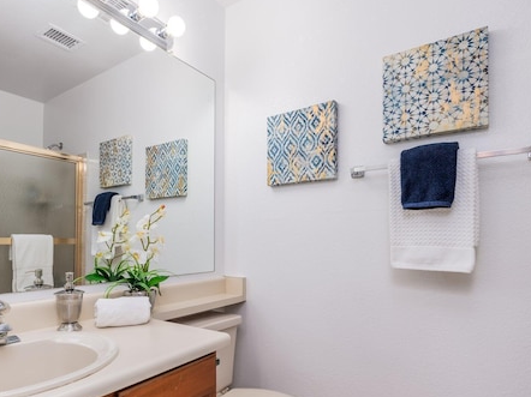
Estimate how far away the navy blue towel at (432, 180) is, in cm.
125.5
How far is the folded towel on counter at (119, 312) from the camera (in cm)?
118.0
